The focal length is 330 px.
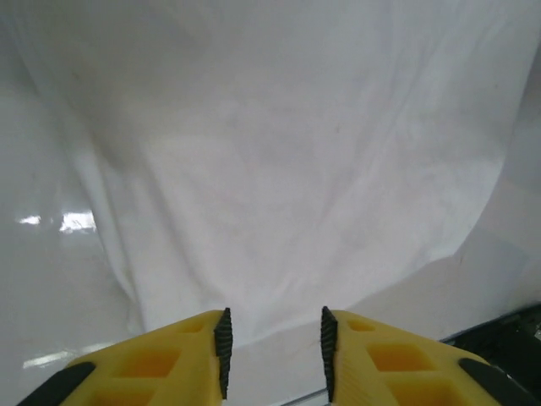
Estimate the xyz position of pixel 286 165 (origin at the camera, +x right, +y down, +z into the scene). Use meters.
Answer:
(0.009, -0.021, 0.184)

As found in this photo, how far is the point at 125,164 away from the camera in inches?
5.80

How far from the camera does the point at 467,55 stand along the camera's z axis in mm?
206

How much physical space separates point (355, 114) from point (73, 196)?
14.9 cm

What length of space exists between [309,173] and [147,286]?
0.363ft

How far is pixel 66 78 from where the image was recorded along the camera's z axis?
4.90 inches

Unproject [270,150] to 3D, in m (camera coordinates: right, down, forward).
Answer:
(0.000, -0.027, 0.176)

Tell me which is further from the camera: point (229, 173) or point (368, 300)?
point (368, 300)

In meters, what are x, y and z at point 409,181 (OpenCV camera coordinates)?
(0.099, -0.015, 0.237)

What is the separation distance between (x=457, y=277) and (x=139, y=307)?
12.04 inches

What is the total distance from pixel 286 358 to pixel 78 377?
0.24 meters

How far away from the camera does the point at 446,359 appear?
6.3cm

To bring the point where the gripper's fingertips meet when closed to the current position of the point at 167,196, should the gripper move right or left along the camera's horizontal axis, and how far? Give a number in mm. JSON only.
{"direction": "left", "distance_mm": 52}

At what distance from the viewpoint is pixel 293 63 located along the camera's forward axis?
161 millimetres

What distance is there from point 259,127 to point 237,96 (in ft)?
0.06

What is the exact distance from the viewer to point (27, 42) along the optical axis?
0.12 m

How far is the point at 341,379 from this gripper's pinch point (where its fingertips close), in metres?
0.03

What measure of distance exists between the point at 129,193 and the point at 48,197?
32 mm

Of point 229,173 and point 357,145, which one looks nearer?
point 229,173

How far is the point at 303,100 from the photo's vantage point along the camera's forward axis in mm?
172

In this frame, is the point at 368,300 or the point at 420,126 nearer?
the point at 420,126

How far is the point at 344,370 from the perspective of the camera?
0.07m

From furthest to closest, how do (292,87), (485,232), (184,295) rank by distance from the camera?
(485,232) > (184,295) > (292,87)

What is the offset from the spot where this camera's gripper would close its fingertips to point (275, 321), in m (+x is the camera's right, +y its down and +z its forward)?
(0.002, 0.053, 0.150)

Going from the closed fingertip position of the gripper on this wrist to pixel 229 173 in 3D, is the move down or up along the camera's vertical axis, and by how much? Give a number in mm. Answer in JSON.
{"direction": "up", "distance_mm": 50}

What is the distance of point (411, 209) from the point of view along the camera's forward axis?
0.25 metres

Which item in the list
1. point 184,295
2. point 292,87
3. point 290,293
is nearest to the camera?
point 292,87
